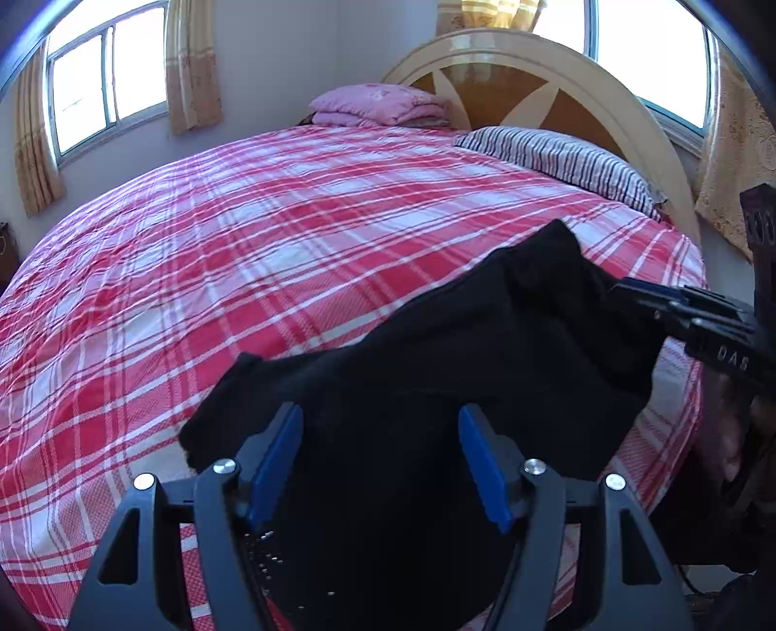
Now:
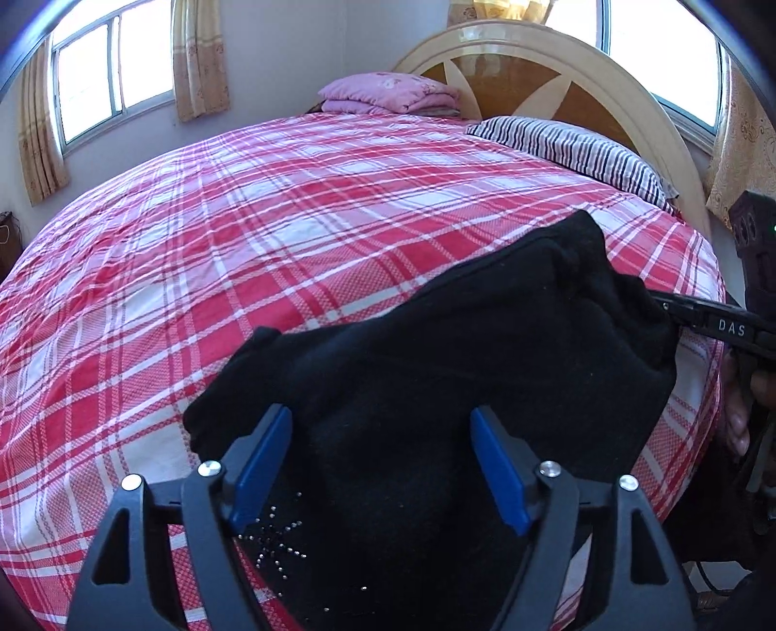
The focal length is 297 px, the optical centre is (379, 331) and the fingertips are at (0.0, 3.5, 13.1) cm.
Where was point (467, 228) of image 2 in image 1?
[446, 248]
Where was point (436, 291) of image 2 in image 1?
[408, 311]
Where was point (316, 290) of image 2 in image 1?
[300, 317]
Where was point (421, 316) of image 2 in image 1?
[396, 336]
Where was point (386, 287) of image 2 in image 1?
[365, 312]
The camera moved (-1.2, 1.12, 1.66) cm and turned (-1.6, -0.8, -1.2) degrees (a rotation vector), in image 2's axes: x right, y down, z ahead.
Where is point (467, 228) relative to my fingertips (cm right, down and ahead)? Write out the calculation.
Match in image 1: (446, 248)
Lens distortion: too large to triangulate
Estimated depth ≈ 26.3 cm
Right of the camera ≈ 8.4 cm
Down from the camera ≈ -9.8 cm
Offset = (right, down, depth) − fingertips = (8.4, -9.8, 26.3) − (0.0, 3.5, 13.1) = (8.4, -13.3, 13.2) cm
Is that point where the fingertips would close? no
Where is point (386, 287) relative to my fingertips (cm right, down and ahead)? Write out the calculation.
Match in image 1: (365, 312)
Lens distortion: small
With the camera's turn undone = (365, 312) rotated by (1.6, 0.8, 1.2) degrees = (370, 303)
Disparity in x = 370 − 386 = -16 px
Pixels from centre = 370 − 379 = -9 px
Depth = (focal length × move right − pixels from centre × move ahead) ÷ disparity = (297 × (-1.2) − (-9) × 1.66) ÷ (-16) = (-356.4 − (-14.94)) ÷ (-16) = -341.46 ÷ (-16) = 21.3 cm
Right of the camera = (x − centre x) × depth ÷ focal length = (386 − 379) × 21.3 ÷ 297 = 0.5 cm
Down from the camera = (y − centre y) × depth ÷ focal length = (287 − 331) × 21.3 ÷ 297 = -3.2 cm
Offset = (right, down, depth) − fingertips = (0.5, -3.2, 21.3) − (0.0, 3.5, 13.1) = (0.5, -6.7, 8.2) cm
Is that point where the fingertips would close? no
